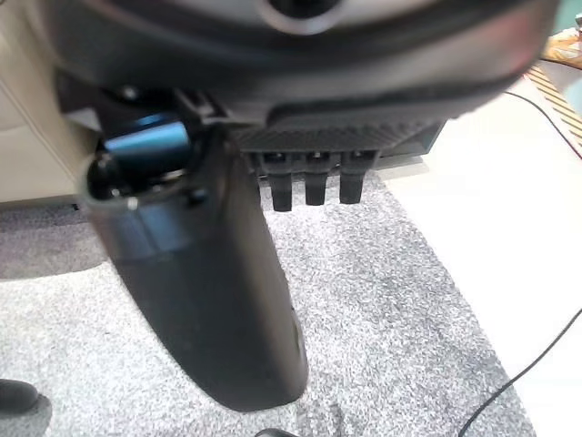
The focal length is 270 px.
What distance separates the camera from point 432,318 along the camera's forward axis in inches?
17.93

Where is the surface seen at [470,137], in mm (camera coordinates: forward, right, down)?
(738, 488, -239)

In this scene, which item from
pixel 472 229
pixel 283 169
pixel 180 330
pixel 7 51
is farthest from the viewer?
pixel 472 229

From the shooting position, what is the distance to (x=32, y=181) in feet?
1.483

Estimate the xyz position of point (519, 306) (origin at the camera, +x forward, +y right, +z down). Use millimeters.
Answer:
(473, 400, 138)

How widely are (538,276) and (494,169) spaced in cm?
28.6

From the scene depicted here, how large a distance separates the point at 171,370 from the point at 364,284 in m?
0.332

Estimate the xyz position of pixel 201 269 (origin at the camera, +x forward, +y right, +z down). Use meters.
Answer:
(0.063, -0.020, 0.010)

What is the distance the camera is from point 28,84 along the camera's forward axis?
0.362m

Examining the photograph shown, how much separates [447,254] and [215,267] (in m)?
0.565

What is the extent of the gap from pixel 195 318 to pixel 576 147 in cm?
108.2

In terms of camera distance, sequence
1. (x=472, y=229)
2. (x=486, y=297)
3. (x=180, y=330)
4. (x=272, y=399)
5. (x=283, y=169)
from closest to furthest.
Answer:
(x=180, y=330) < (x=272, y=399) < (x=283, y=169) < (x=486, y=297) < (x=472, y=229)

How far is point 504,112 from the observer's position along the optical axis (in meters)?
0.812

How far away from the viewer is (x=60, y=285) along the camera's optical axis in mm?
454

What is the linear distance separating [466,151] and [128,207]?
83.8cm

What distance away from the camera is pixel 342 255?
516 millimetres

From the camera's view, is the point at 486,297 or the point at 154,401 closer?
the point at 154,401

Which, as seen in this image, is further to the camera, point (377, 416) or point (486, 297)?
point (486, 297)

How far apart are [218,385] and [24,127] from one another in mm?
506

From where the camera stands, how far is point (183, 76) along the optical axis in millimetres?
47

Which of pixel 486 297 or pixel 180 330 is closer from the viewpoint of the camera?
pixel 180 330

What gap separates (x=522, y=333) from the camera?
17.56 inches

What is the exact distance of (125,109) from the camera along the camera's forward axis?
0.179ft
